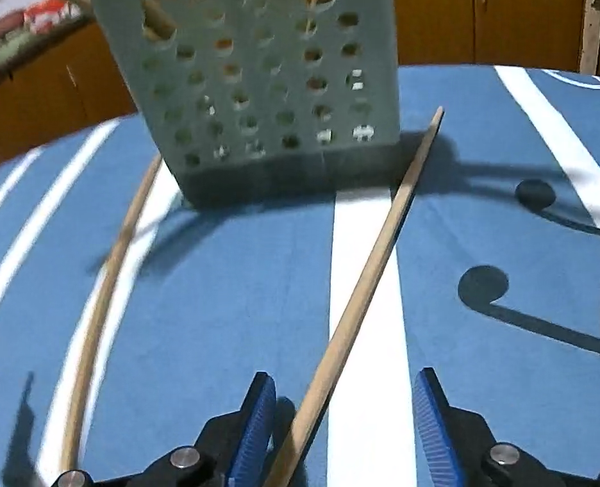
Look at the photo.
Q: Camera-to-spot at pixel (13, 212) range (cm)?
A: 31.2
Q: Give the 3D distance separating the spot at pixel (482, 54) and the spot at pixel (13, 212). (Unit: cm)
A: 141.6
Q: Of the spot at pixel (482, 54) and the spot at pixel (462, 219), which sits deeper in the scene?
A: spot at pixel (482, 54)
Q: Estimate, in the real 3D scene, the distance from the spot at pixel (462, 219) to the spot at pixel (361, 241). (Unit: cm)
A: 5.0
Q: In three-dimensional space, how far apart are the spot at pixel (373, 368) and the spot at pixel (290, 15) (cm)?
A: 14.4
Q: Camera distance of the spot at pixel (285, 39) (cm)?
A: 15.5
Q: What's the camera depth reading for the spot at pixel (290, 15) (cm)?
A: 14.6
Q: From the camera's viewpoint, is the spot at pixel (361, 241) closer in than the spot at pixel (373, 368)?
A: No.
